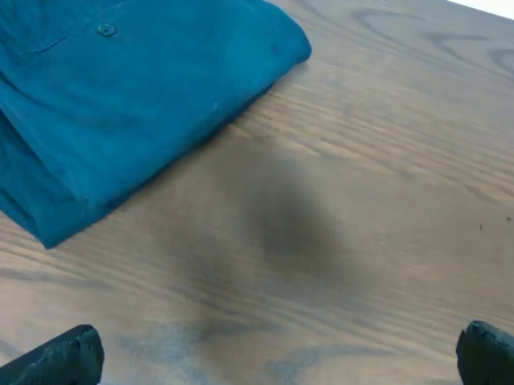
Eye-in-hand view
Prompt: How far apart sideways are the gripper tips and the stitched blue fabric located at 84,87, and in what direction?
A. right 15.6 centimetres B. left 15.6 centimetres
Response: B

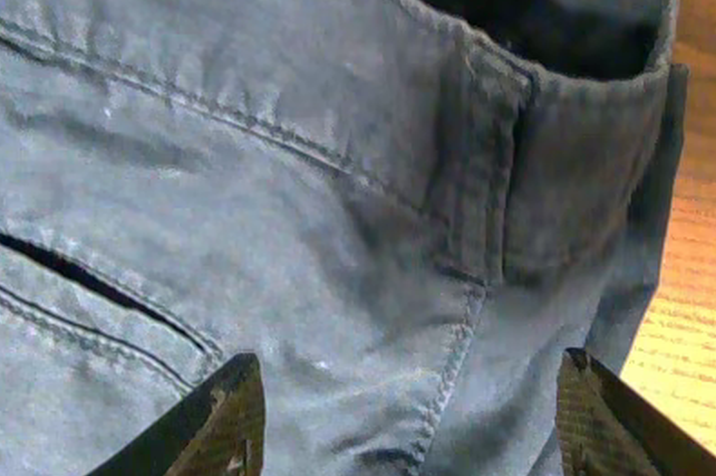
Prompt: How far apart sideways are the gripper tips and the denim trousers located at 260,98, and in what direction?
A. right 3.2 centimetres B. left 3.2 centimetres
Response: B

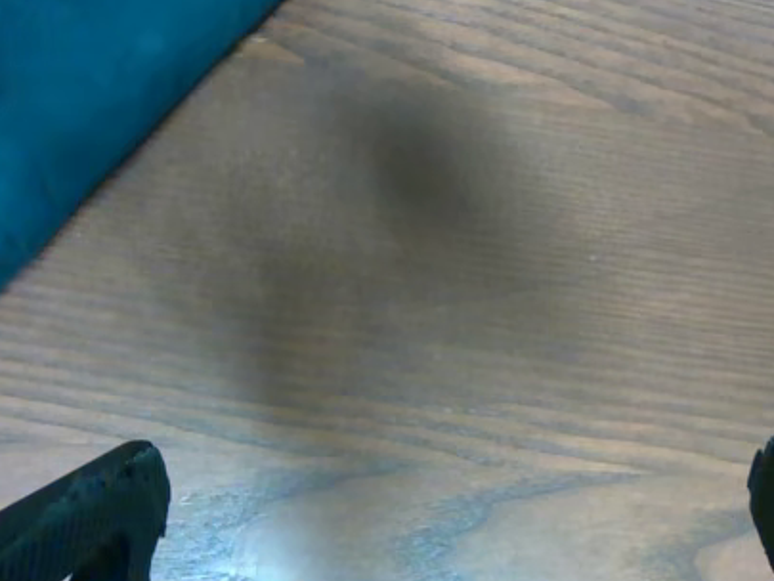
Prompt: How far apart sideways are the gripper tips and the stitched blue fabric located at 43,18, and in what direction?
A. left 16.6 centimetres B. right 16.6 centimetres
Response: A

